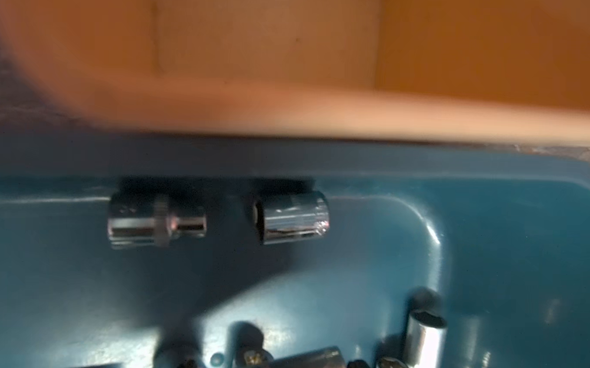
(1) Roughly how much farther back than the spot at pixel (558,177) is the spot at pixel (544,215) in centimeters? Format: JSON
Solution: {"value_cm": 2.8}
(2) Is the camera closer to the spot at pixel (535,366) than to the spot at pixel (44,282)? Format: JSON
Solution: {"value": false}
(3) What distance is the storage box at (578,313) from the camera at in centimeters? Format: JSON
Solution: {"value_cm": 10.8}
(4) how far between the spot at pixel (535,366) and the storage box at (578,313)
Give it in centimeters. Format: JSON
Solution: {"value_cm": 2.8}
